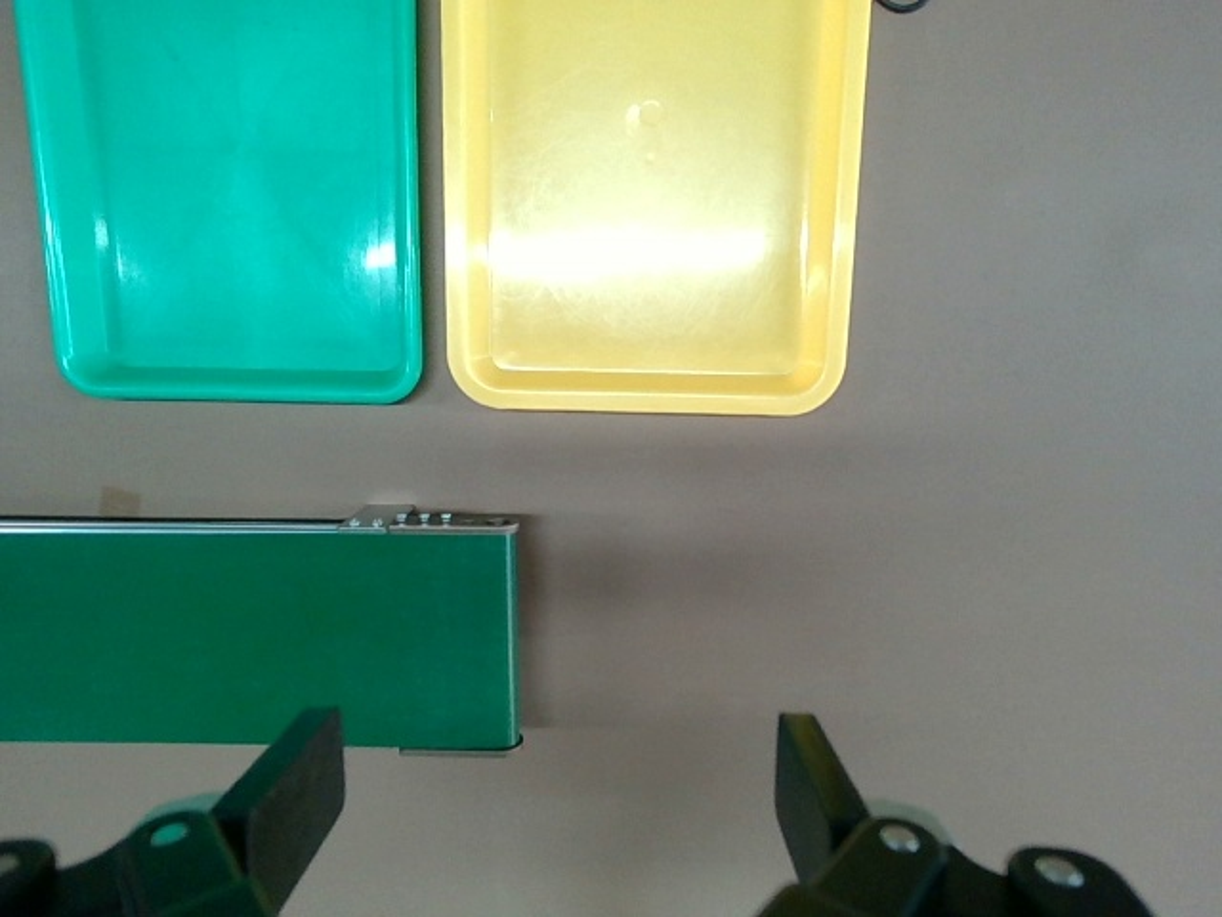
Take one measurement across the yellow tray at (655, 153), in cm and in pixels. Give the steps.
Real span ≈ 26.4 cm
Edge pixels: (447, 207), (856, 207)
Span in the image = 856 − 447 = 409 px
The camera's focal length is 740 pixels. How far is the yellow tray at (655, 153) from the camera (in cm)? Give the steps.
Depth = focal length × real span / span in the image = 740 × 26.4 / 409 = 47.8 cm
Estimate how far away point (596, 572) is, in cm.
54.7
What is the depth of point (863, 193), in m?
0.495
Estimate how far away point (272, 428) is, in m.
0.533
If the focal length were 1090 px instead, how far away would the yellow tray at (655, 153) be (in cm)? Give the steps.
Depth = focal length × real span / span in the image = 1090 × 26.4 / 409 = 70.4 cm
